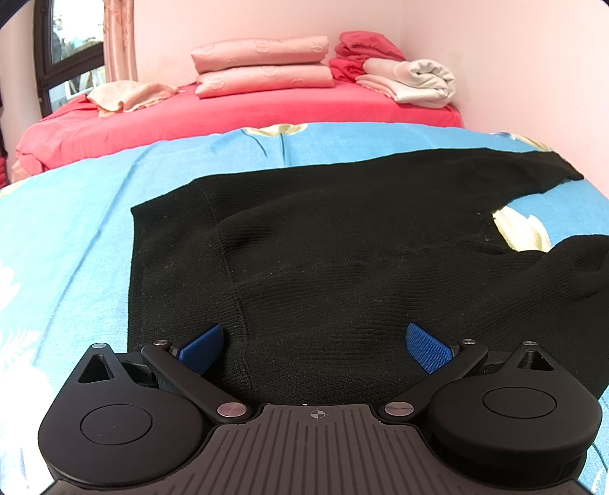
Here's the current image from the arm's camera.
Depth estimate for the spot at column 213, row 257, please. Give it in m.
0.196 m.
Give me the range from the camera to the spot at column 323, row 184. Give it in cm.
27.4 cm.
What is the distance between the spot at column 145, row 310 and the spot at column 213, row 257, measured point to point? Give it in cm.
6.2 cm.
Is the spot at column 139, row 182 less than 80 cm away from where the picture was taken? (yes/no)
Yes.
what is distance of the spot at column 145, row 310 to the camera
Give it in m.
0.163 m.
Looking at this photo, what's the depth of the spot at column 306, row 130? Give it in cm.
43.0 cm.
